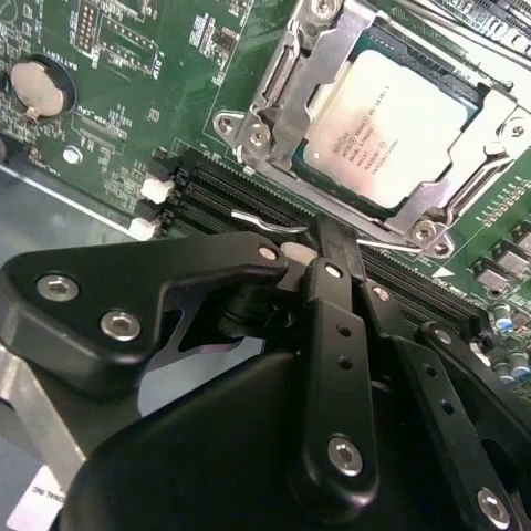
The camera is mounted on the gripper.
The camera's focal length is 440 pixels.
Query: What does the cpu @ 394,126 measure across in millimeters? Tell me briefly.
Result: Best guess: 45 mm.
